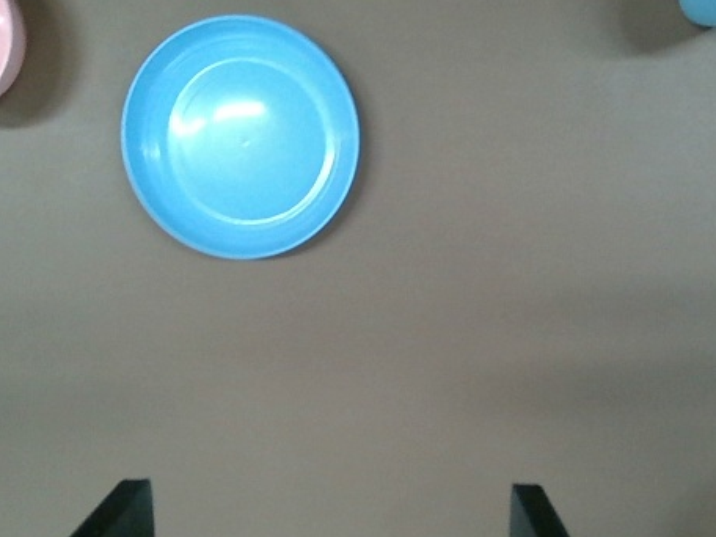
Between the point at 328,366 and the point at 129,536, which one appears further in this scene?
the point at 328,366

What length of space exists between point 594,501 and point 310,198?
389 millimetres

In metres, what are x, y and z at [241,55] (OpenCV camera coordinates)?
(-0.098, -0.178, 0.513)

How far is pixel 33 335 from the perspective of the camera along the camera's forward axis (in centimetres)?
56.9

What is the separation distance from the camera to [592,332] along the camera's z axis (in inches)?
21.29

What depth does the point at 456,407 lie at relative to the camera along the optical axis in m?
0.557

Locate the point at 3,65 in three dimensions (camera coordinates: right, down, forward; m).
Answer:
(-0.274, -0.157, 0.477)

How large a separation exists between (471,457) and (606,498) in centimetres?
13.6

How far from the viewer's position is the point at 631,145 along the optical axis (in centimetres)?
51.6

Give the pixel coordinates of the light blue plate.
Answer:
[239,135]

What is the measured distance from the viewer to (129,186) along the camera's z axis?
1.784ft

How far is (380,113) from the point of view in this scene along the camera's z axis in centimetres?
52.3

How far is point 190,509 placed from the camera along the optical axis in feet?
1.925

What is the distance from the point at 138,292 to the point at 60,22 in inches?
9.48

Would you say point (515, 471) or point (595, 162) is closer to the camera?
point (595, 162)

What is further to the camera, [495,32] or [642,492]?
[642,492]

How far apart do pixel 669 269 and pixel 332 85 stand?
0.336m

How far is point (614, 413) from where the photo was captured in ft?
1.808
